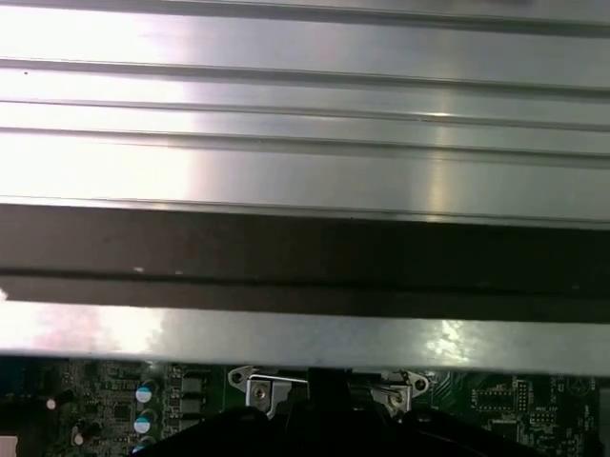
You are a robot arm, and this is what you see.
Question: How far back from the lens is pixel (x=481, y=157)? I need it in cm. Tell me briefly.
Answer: From the lens, pixel (x=481, y=157) is about 21.6 cm away.

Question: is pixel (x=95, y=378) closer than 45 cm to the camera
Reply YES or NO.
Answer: YES.

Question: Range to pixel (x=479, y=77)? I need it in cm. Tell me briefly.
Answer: In this image, the depth of pixel (x=479, y=77) is roughly 21.4 cm.

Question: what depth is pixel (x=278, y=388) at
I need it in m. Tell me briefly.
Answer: Relative to the camera, pixel (x=278, y=388) sits at a depth of 0.189 m.

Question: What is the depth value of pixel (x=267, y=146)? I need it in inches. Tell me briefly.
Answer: From where the picture was taken, pixel (x=267, y=146) is about 8.6 in away.

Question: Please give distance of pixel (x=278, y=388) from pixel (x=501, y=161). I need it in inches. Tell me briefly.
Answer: Pixel (x=278, y=388) and pixel (x=501, y=161) sit about 7.0 in from each other.

